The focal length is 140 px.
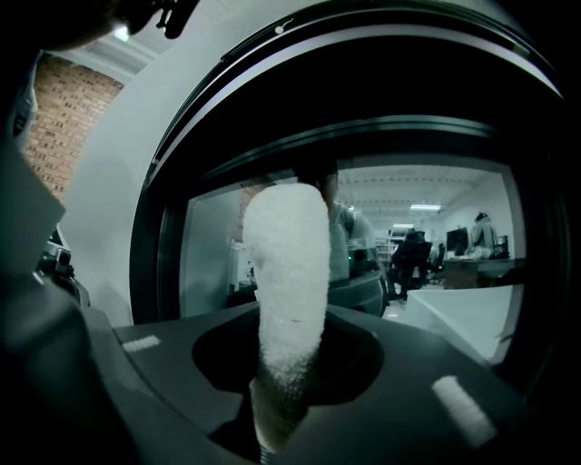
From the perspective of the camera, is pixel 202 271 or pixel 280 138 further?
pixel 202 271

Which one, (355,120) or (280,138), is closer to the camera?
(355,120)

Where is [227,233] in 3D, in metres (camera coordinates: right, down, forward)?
(-0.339, 0.007, 0.688)

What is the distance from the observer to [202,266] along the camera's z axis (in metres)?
0.55

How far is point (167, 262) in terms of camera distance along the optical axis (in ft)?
1.27

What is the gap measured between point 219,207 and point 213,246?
0.626ft

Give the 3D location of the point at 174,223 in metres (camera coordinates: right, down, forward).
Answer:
(-0.426, -0.031, 0.413)

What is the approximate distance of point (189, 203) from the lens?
46.1 cm

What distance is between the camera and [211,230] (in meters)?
0.59

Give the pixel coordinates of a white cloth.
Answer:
(285, 272)

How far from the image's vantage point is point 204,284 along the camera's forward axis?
561 mm

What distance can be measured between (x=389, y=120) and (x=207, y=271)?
0.75 metres

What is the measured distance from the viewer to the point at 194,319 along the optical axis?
0.06 m

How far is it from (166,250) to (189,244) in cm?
10.0

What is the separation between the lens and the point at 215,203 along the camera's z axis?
592 millimetres

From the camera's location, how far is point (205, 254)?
564 mm

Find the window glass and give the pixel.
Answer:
(427, 244)

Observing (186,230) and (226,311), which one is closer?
(226,311)

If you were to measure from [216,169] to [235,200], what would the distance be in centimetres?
50.9
